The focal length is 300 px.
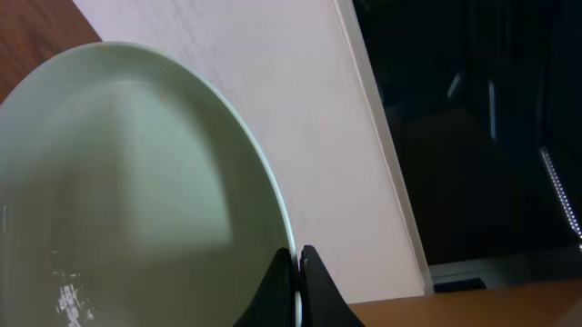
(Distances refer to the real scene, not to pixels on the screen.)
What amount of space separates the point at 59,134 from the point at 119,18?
1.288 feet

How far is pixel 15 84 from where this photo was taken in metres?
0.330

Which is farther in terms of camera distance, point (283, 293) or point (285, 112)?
point (285, 112)

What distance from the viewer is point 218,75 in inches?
18.65

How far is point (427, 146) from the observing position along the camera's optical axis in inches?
29.52

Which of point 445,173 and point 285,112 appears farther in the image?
point 445,173

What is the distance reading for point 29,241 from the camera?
13.6cm

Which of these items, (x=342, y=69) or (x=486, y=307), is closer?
(x=342, y=69)

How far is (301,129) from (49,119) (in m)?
0.415

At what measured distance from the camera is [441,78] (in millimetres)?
649

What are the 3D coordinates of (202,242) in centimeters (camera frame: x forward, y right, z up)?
(11.3, -3.3, -3.1)

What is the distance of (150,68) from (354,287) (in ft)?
2.757

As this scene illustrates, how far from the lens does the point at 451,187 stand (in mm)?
827

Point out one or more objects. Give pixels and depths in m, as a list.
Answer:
- pale plate (136, 182): 0.118 m
- white wall (300, 100): 0.490 m

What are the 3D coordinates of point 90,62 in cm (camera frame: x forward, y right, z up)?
(11.7, -7.9, 4.0)

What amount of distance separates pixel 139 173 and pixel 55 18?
42.8 cm

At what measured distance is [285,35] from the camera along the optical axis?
42.9 cm

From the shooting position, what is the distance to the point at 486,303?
2.469 ft
